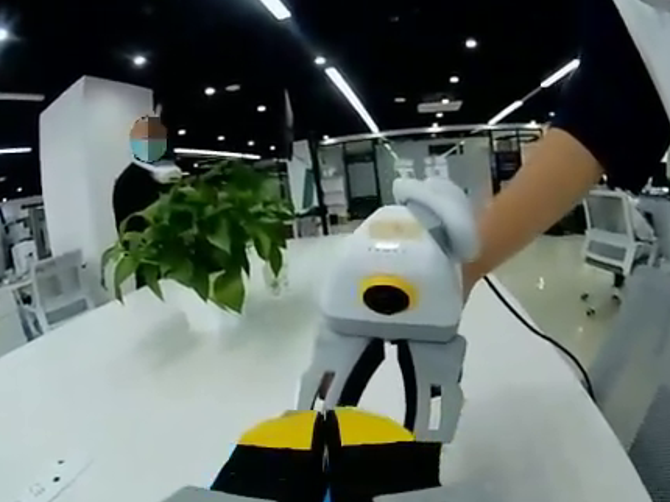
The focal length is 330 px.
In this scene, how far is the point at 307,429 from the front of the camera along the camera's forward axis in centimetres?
9.2

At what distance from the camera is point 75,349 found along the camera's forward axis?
0.554m

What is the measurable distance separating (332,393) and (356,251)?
3.24 inches

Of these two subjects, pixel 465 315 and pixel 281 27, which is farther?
pixel 281 27

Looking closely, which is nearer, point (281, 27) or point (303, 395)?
point (303, 395)

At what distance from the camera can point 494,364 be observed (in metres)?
0.399

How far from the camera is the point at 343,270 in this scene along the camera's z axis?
15.7cm

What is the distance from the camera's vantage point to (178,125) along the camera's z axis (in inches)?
171.31

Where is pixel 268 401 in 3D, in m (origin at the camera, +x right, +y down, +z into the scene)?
(-0.085, 0.194, 0.387)

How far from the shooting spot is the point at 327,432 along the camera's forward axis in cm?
9.9

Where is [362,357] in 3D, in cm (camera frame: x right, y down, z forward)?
(1.6, 6.2, 18.4)

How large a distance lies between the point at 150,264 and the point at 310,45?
146.41 inches

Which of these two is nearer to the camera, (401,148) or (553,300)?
(553,300)

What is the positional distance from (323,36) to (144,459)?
3966 millimetres

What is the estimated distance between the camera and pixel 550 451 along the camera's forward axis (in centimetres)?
22.2

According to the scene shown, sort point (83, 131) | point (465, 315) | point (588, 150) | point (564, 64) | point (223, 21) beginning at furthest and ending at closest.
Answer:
point (564, 64) > point (223, 21) > point (83, 131) > point (465, 315) > point (588, 150)

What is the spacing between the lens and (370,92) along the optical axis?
4.836 m

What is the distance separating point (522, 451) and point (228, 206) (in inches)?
21.43

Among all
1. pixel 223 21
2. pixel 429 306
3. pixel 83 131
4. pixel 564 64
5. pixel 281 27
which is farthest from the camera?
pixel 564 64

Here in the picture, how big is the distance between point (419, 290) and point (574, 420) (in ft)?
0.952

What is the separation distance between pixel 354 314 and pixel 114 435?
37.5 centimetres

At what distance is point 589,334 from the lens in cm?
171.3

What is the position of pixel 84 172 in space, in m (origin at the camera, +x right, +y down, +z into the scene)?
(-2.269, -0.743, 2.299)
